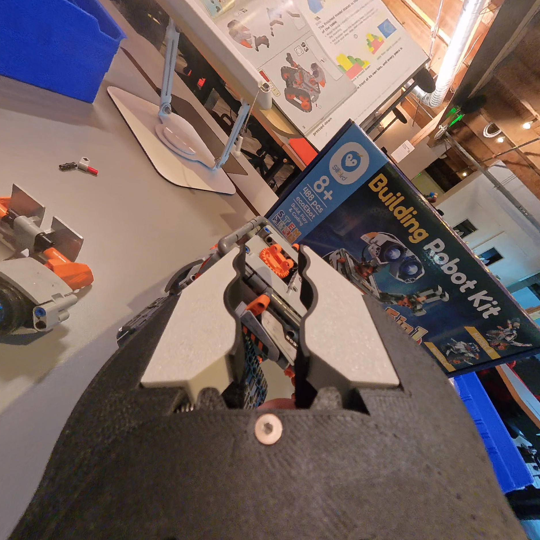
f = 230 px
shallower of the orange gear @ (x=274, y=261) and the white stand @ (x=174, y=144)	the orange gear
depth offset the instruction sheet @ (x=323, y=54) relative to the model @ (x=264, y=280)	18 centimetres
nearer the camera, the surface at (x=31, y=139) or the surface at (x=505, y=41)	the surface at (x=31, y=139)
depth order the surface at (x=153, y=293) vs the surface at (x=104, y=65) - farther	the surface at (x=104, y=65)
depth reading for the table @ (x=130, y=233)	25 centimetres
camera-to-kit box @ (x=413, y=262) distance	27 centimetres
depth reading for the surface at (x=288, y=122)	33 centimetres
